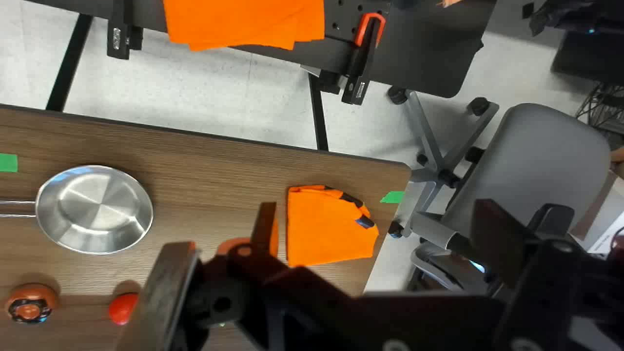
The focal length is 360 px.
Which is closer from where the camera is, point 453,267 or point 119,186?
point 119,186

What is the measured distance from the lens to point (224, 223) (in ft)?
1.81

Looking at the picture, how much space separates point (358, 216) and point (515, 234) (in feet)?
1.48

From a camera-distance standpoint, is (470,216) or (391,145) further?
(391,145)

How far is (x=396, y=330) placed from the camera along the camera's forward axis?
0.07m

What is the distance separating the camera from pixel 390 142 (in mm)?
1355

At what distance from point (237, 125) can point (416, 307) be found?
112.4 cm

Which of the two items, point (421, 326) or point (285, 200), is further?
point (285, 200)

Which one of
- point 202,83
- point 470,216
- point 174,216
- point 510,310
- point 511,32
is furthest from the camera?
point 511,32

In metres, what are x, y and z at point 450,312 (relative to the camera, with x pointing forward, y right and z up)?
(0.091, 0.035, -0.035)

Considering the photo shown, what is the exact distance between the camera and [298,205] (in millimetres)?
551

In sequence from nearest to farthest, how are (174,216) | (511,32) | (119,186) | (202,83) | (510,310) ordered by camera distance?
(510,310) → (119,186) → (174,216) → (202,83) → (511,32)

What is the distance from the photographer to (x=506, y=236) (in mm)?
135

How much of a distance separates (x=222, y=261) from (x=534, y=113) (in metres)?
0.90

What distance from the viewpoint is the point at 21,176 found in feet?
1.45

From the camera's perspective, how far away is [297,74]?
114.7cm

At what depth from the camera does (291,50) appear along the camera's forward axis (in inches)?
19.59

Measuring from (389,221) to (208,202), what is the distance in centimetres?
31.0

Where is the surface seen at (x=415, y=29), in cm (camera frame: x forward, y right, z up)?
(53.2, 15.1, 21.9)

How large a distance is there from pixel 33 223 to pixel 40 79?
706mm

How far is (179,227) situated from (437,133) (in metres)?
1.11

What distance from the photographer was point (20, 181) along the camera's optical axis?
1.460 ft

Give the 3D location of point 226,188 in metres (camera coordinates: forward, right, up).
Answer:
(0.526, -0.128, -0.017)
